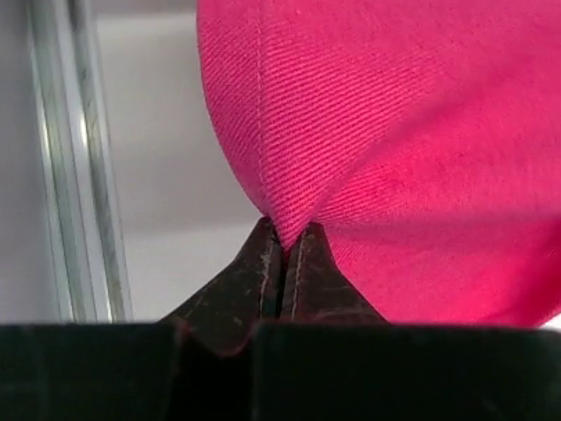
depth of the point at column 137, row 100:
33.4 cm
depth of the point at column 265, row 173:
12.7 cm
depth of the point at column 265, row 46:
13.5 cm
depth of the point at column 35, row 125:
33.9 cm
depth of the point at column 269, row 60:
13.4 cm
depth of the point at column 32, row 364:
3.5 cm
